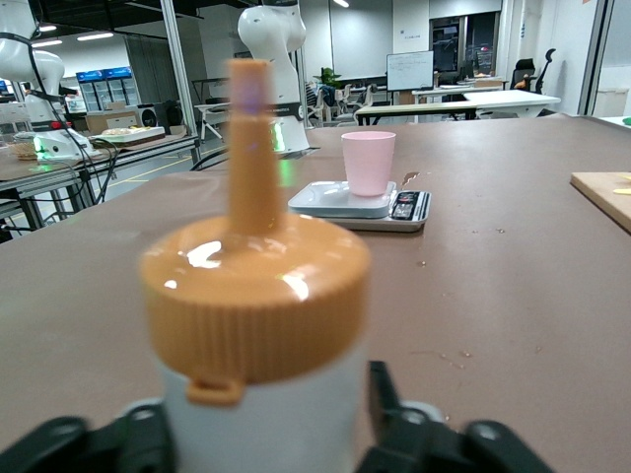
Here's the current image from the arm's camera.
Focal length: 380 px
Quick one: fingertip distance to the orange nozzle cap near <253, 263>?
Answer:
about 8.9 centimeters
